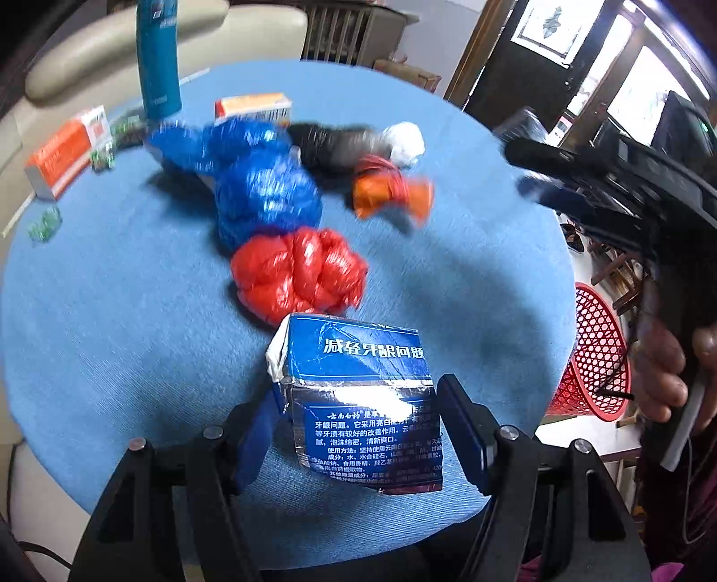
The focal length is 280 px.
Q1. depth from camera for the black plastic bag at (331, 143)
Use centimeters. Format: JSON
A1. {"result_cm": 19.9}

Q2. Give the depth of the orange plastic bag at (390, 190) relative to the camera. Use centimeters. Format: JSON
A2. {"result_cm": 20.4}

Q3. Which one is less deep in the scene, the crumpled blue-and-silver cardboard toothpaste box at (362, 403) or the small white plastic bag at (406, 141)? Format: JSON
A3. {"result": "crumpled blue-and-silver cardboard toothpaste box"}

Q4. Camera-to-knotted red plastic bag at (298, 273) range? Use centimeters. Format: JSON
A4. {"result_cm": 14.7}

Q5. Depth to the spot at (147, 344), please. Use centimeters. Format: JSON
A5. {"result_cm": 13.9}

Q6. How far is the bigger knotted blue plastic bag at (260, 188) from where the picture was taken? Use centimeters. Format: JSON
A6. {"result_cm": 14.2}

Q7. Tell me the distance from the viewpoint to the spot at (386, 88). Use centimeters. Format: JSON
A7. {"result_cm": 43.1}

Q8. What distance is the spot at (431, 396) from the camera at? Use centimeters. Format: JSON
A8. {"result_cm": 11.1}

